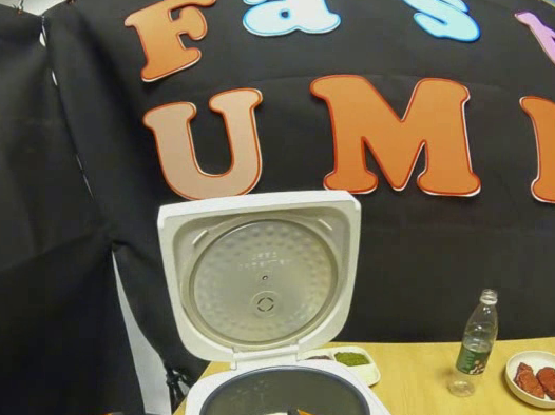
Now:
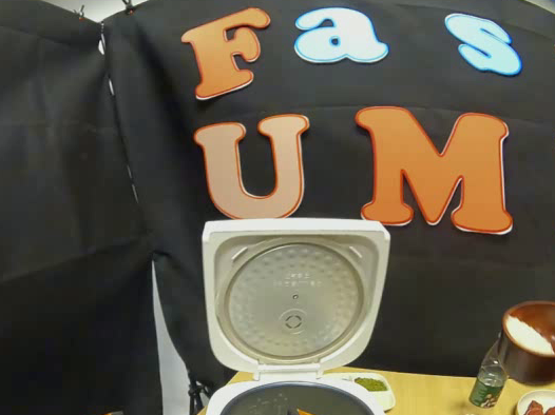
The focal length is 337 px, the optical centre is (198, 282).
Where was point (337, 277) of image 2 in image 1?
[307, 253]
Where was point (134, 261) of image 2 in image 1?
[92, 254]
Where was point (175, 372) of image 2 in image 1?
[150, 362]
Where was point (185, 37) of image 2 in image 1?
[128, 21]
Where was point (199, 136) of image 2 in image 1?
[149, 119]
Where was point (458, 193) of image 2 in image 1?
[422, 157]
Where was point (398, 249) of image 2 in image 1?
[368, 217]
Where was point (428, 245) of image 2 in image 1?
[397, 212]
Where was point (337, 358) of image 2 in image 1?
[315, 338]
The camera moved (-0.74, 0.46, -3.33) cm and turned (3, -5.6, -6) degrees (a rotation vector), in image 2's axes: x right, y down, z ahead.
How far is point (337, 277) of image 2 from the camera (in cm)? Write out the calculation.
In image 1: (307, 253)
Lens distortion: too large to triangulate
Depth by eye: about 41.5 cm
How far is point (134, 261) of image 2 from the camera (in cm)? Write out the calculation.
In image 1: (92, 254)
Lens distortion: small
Corrected for the turn = (92, 254) rotated by (-3, 5.6, 6) degrees = (130, 263)
Shift in x = 130 - 134 = -4 px, too small to triangulate
Depth by eye: about 102.6 cm
